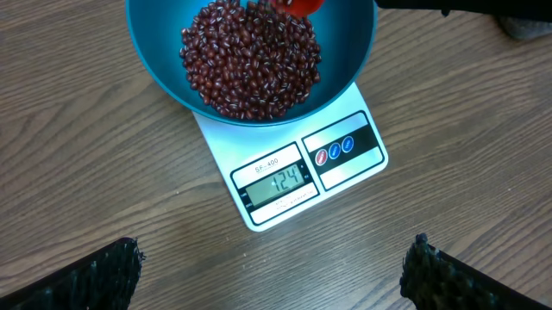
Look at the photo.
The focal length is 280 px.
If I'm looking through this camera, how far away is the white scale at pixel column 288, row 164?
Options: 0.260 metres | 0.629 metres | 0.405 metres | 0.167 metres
0.260 metres
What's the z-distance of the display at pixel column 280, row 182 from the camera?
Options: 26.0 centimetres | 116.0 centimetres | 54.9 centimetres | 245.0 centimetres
26.0 centimetres
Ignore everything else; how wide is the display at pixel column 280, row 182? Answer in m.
0.020 metres.
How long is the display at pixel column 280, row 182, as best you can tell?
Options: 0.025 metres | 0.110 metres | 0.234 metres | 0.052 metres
0.052 metres
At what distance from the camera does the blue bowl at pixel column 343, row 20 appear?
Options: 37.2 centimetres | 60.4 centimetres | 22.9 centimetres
22.9 centimetres
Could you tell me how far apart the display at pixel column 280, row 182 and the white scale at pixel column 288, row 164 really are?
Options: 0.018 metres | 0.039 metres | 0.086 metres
0.018 metres
